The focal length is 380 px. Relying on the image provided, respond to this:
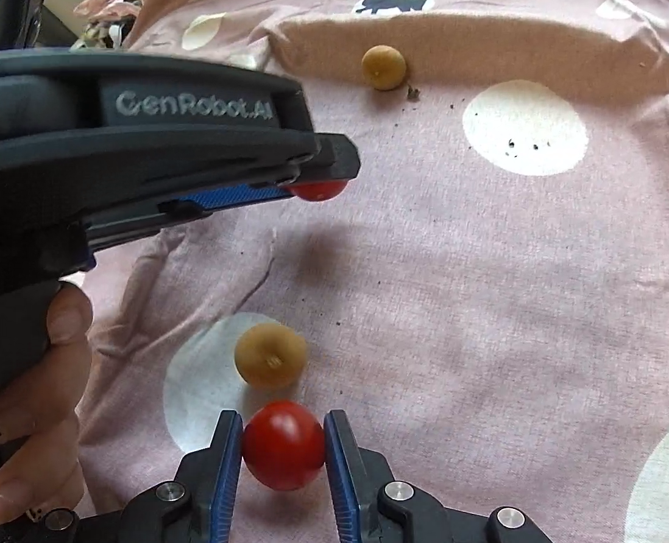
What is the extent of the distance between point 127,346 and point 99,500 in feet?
0.232

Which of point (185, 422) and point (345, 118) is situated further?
point (345, 118)

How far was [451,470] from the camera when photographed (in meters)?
0.109

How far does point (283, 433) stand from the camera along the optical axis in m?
0.101

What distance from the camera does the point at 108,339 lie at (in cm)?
14.2

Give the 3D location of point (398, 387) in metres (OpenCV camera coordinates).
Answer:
(0.024, 0.041, 0.129)

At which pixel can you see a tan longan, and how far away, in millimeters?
[270, 355], 130 millimeters

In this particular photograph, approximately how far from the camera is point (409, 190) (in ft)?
0.546

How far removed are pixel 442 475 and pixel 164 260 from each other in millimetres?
149

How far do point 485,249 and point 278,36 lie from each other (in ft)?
0.607

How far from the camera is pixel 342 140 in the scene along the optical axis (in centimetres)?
13.7

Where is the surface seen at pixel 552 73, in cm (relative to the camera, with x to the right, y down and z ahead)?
(12.3, -11.3, 16.3)

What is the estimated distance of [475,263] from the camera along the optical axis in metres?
0.142

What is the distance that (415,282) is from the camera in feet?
0.480

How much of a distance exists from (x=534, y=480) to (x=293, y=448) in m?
0.082

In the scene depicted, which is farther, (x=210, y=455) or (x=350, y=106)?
(x=350, y=106)

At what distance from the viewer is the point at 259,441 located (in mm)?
102
